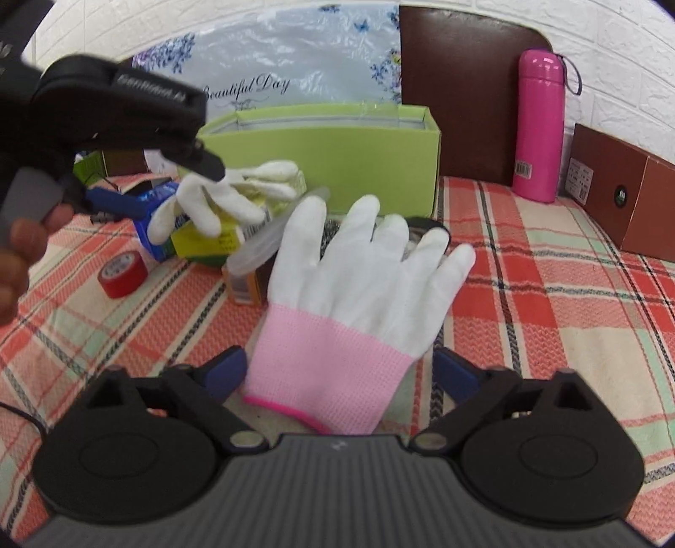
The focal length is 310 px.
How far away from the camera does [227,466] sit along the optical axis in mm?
47

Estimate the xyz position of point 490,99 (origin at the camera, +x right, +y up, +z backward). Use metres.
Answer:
(0.199, 0.227, -0.332)

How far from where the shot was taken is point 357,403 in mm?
134

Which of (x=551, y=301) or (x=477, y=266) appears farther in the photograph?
(x=477, y=266)

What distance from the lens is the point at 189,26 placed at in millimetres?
365

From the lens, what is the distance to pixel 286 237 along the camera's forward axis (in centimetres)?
18.5

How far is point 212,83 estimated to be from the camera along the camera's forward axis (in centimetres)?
40.3

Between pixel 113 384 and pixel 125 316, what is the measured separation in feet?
0.53

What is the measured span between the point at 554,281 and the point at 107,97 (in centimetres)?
30.8

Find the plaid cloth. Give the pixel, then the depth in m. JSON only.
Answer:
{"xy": [549, 304], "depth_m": 0.197}

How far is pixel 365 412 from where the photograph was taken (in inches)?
5.18

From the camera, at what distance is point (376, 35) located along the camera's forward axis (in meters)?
0.32

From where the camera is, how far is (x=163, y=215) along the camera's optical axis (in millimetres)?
189

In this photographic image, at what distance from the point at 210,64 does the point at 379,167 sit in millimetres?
353

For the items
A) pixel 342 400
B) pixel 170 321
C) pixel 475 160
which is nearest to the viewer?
pixel 342 400

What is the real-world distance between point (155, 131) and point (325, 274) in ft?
0.38

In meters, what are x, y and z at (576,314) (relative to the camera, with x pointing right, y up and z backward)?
(0.179, -0.031, -0.185)

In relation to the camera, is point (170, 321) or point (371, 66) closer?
point (170, 321)
